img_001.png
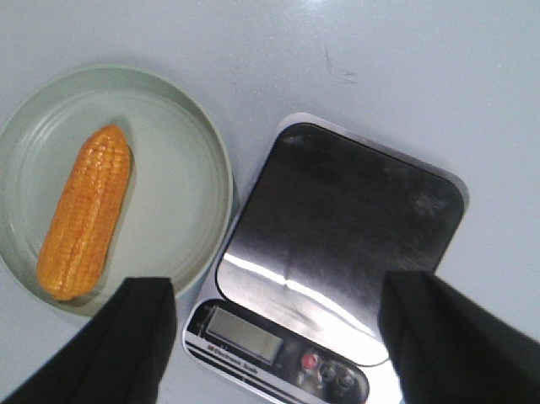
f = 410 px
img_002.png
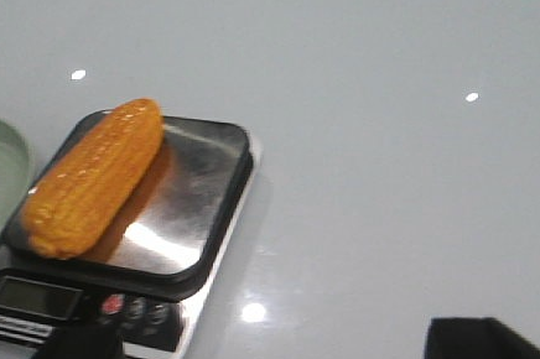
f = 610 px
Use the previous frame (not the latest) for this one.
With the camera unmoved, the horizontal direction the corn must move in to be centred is right.
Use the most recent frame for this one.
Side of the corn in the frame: left.
